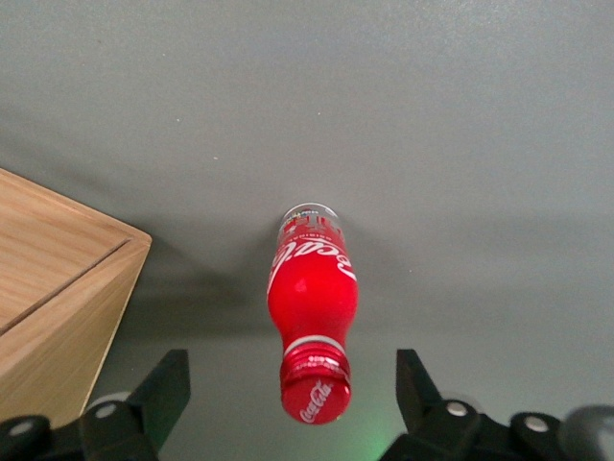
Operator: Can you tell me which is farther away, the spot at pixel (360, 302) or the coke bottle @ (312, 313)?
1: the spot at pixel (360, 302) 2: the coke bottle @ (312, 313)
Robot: 1
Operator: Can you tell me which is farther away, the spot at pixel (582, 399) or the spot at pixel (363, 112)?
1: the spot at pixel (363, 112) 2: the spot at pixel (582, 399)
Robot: 2
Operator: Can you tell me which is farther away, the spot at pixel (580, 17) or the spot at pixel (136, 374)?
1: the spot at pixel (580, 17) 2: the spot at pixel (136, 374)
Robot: 2
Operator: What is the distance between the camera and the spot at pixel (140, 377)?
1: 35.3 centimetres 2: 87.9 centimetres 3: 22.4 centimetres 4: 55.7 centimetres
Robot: 1
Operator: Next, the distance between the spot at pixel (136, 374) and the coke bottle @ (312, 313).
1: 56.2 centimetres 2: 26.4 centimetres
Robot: 2
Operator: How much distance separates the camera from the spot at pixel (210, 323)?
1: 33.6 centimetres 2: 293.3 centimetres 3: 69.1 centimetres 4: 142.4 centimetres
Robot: 1
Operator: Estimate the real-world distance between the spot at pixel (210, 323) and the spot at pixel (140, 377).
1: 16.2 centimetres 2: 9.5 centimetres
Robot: 2
